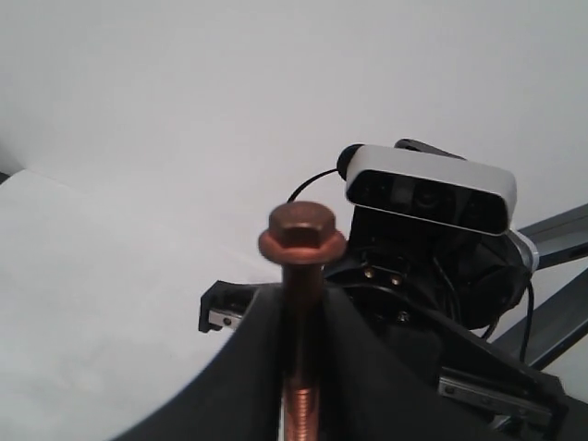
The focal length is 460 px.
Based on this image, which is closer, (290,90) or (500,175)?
(500,175)

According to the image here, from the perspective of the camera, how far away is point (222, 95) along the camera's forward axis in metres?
0.681

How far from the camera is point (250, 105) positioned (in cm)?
68.2

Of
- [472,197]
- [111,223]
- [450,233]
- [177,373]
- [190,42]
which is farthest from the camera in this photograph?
[111,223]

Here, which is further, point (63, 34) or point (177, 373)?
point (63, 34)

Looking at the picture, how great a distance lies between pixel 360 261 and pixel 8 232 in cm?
60.0

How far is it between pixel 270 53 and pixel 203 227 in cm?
31.4

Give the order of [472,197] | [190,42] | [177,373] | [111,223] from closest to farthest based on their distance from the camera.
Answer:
[472,197] < [177,373] < [190,42] < [111,223]

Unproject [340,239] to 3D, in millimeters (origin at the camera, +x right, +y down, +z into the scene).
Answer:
(10, 4, 94)

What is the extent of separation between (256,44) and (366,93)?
0.172 m

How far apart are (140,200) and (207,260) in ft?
0.512

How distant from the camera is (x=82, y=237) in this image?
27.14 inches

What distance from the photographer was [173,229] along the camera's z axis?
2.606 feet

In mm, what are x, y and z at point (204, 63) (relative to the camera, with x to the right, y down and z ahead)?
(-131, -231, 663)

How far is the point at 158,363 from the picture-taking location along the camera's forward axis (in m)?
0.550

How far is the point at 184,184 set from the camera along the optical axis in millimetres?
755

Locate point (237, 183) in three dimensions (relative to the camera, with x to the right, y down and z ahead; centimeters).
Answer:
(-9.3, -6.1, 74.2)

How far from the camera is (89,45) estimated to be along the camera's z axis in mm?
674

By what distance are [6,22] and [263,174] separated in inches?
17.36

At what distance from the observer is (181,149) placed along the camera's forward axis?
0.728 metres

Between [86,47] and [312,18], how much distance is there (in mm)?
339

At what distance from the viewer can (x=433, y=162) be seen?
0.640 ft

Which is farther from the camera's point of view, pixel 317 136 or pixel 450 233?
pixel 317 136
